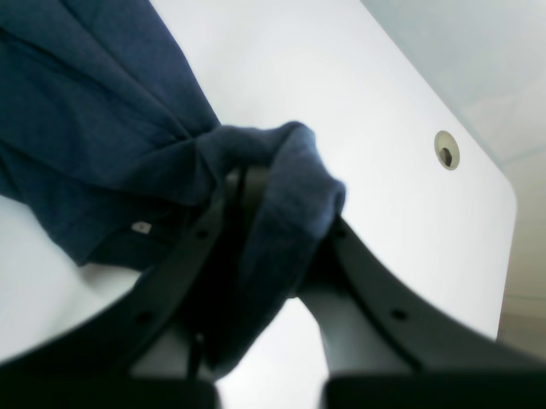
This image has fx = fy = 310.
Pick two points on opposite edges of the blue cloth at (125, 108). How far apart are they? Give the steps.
Physical size: about 15.5 cm
Opposite edges: (43, 227), (173, 40)
Size in pixels = sqrt((173 - 43)^2 + (227 - 40)^2) = 228 px
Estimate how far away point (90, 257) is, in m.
0.20
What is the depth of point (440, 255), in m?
0.45
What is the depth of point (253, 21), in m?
0.34
